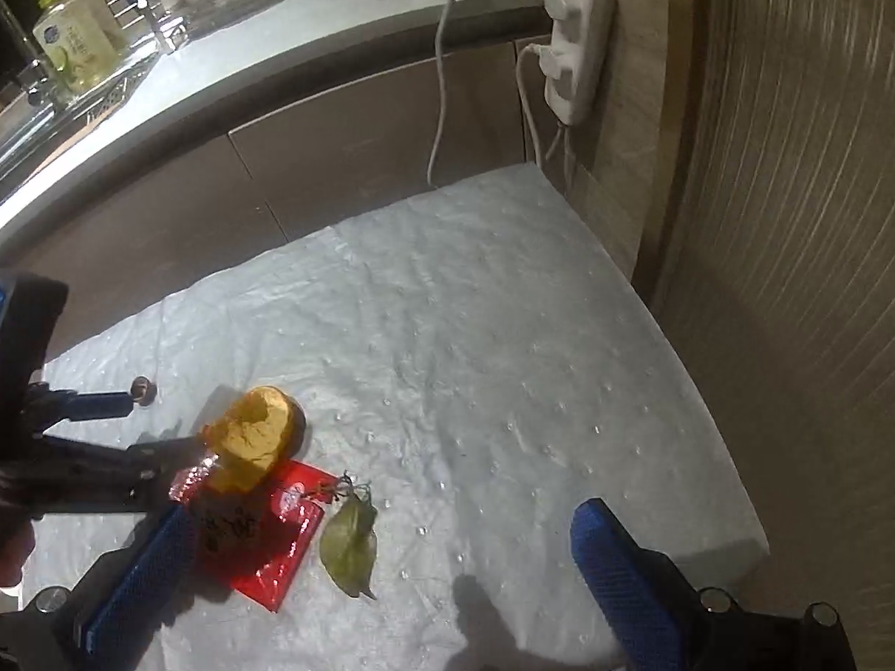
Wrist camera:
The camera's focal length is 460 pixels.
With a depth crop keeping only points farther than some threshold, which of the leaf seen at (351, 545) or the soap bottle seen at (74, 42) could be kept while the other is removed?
the soap bottle

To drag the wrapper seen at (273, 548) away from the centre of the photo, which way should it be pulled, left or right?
left

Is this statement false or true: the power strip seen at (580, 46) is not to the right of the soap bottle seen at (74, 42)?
false

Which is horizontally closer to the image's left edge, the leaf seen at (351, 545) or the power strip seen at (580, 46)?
the leaf

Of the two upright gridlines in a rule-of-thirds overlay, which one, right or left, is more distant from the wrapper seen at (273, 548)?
right

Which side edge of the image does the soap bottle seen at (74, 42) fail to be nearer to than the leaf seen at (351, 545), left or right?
right

